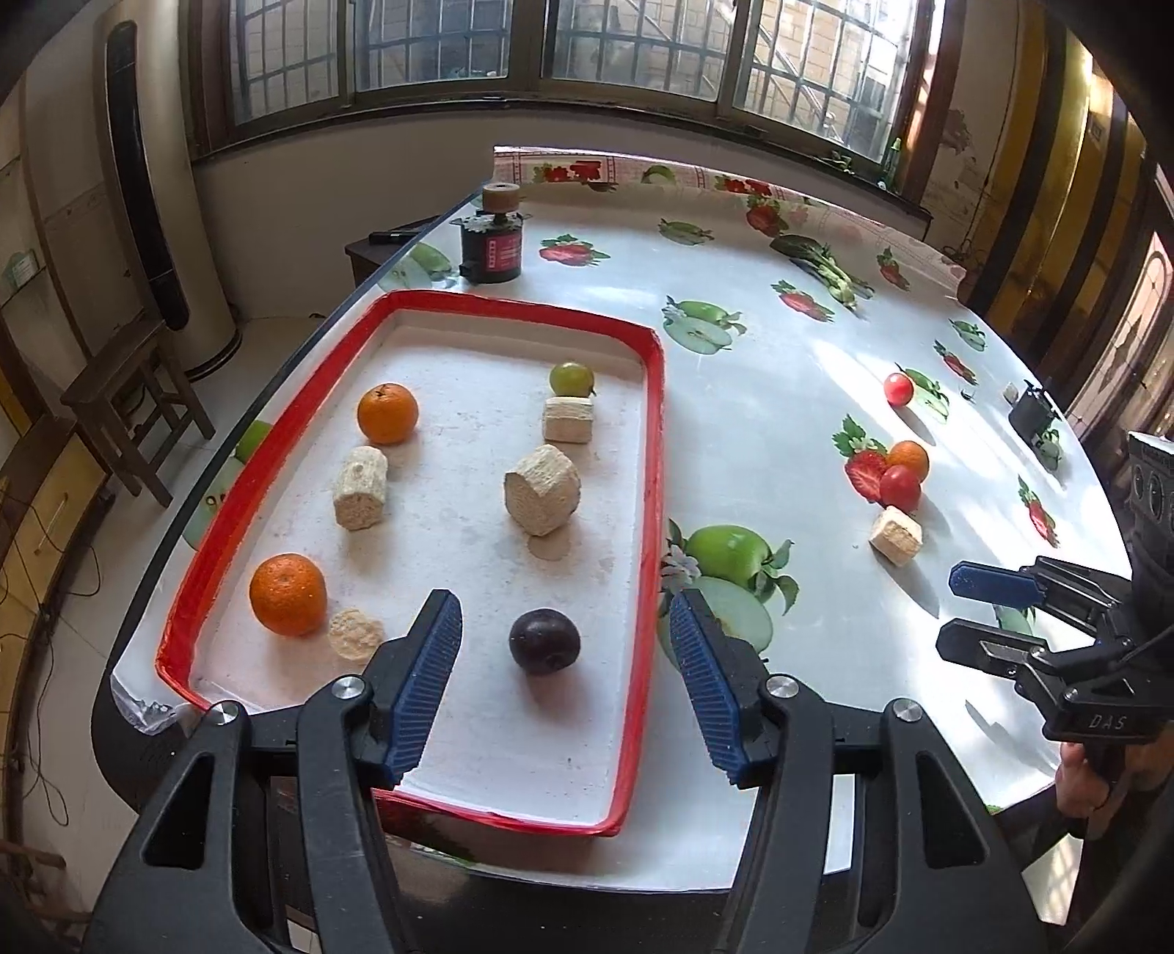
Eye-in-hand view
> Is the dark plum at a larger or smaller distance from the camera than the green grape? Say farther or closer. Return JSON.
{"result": "closer"}
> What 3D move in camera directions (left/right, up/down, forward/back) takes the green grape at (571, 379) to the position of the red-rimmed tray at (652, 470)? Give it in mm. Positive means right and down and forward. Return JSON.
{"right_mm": 41, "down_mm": 56, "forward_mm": -37}
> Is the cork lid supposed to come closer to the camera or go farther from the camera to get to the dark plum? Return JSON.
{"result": "closer"}
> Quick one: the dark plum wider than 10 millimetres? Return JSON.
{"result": true}
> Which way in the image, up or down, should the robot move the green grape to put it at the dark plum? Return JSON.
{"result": "down"}
